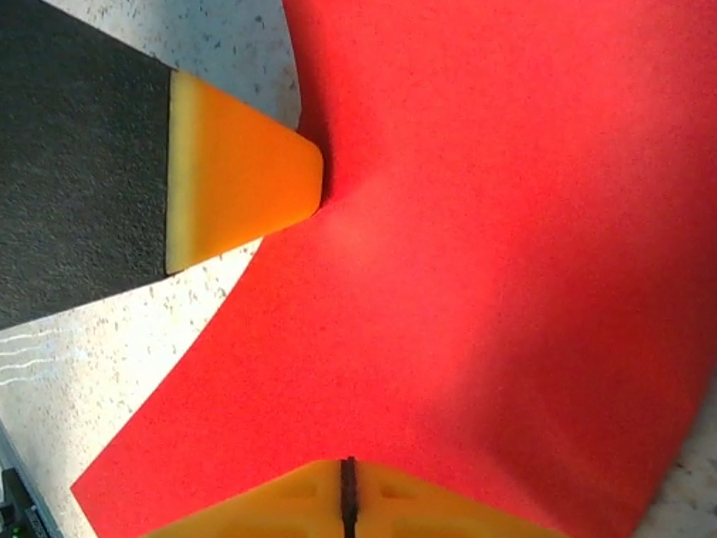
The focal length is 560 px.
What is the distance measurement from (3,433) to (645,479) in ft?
1.964

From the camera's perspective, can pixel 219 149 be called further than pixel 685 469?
Yes

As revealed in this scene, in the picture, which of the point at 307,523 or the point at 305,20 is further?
the point at 305,20

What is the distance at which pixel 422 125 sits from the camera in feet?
0.341

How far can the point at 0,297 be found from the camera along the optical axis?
9.1 cm

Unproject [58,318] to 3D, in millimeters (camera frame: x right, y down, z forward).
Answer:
(-172, 29, 312)

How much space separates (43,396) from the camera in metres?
0.366

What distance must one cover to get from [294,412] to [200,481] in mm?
71

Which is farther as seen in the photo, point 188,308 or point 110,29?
point 110,29

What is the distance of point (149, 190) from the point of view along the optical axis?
0.307 feet

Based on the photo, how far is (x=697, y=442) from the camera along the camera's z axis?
0.075m

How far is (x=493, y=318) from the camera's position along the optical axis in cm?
9.7

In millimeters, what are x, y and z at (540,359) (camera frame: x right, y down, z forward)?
(29, 15, 91)

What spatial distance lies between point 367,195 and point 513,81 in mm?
38

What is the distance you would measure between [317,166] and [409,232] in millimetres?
26

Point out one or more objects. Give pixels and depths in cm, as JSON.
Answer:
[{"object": "paper", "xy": [524, 193], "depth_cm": 9.0}]

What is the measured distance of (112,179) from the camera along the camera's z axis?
92mm

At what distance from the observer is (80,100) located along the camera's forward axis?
0.088 m
